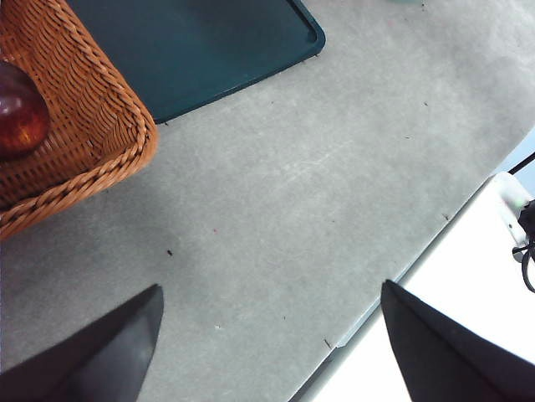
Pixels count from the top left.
Hand placement for shoving the apple toward the gripper: left or right side of it, from the camera's view?
Options: left | right
left
From the wrist camera's view, on which side of the gripper, left or right, could another object sit without sharing the apple's side?
Options: left | right
right
